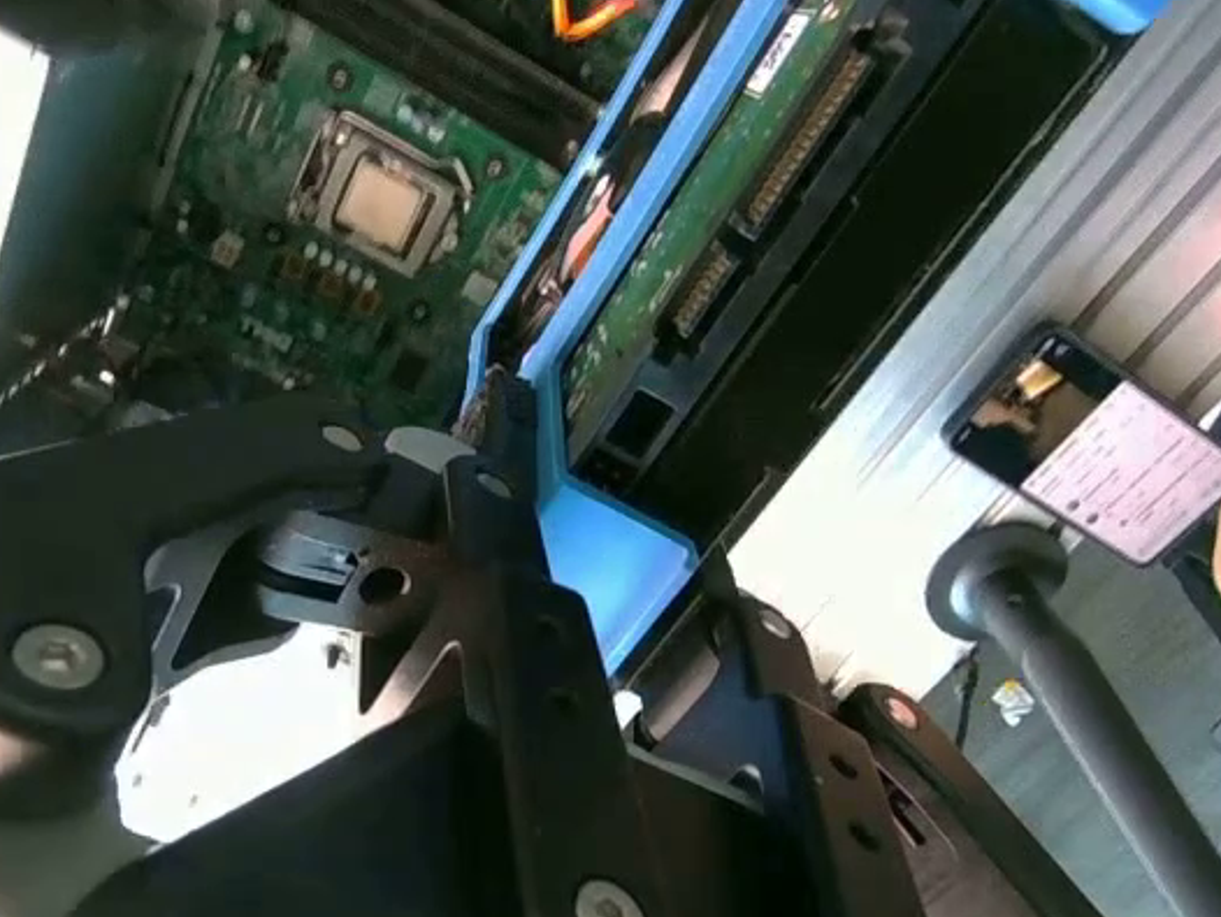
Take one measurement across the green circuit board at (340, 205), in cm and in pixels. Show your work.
Real size: about 15.2 cm
Endpoints: (263, 375), (400, 77)
Apparent size = sqrt((400 - 263)^2 + (375 - 77)^2) = 328 px
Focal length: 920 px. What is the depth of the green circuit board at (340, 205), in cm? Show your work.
Distance from the camera = focal length * real size / apparent size = 920 * 15.2 / 328 = 42.6 cm
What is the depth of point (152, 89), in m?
0.360
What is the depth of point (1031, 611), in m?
0.497
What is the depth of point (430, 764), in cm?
7.7
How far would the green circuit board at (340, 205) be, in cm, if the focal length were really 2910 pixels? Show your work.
Distance from the camera = focal length * real size / apparent size = 2910 * 15.2 / 328 = 134.9 cm
